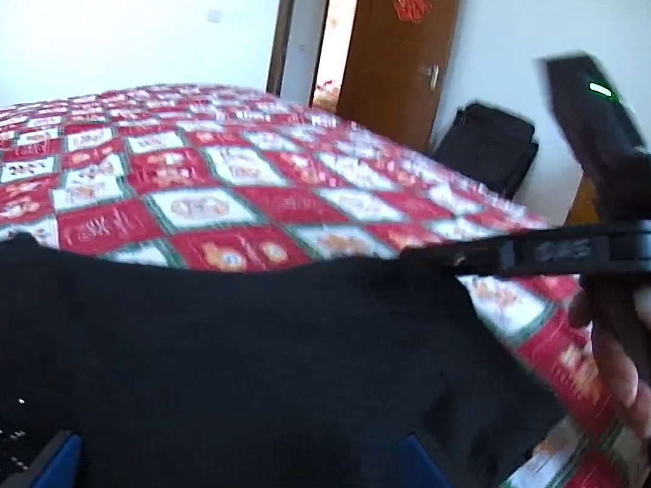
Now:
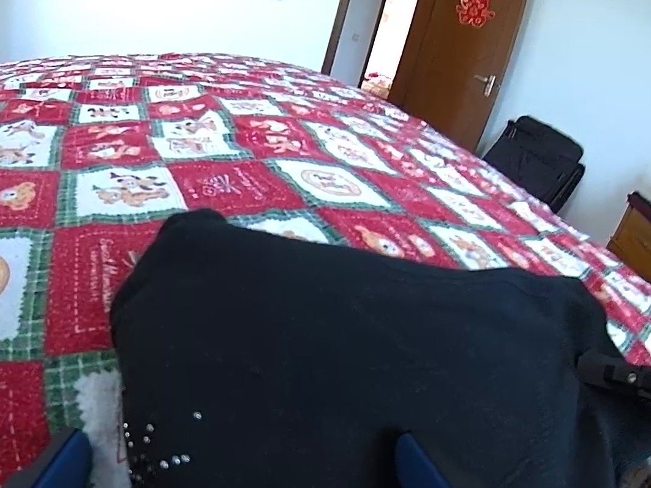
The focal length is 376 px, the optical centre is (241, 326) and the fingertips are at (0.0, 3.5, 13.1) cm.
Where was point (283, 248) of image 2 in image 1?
[86, 269]
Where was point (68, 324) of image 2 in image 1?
out of view
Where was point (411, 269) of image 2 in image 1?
[215, 277]
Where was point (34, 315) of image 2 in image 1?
out of view
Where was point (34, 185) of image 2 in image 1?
out of view
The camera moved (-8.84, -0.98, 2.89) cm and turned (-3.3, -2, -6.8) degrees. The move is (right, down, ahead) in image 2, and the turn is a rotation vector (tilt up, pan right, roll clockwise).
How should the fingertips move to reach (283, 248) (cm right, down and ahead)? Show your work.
In image 1: (86, 269)
Lens distortion: too large to triangulate
Depth ≈ 13.9 cm
Right of the camera = (x - centre x) * depth / focal length = (283 - 241) * 13.9 / 376 = 1.6 cm
Down from the camera = (y - centre y) * depth / focal length = (248 - 326) * 13.9 / 376 = -2.9 cm
Offset = (right, down, depth) - fingertips = (1.6, -2.9, 13.9) - (0.0, 3.5, 13.1) = (1.6, -6.4, 0.8) cm
Between the fingers? no
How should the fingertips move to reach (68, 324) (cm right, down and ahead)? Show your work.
In image 1: out of view, so can't triangulate
Depth ≈ 14.2 cm
Right of the camera ≈ -7.1 cm
Down from the camera ≈ -0.1 cm
Offset = (right, down, depth) - fingertips = (-7.1, -0.1, 14.2) - (0.0, 3.5, 13.1) = (-7.1, -3.6, 1.1) cm
Between the fingers? no
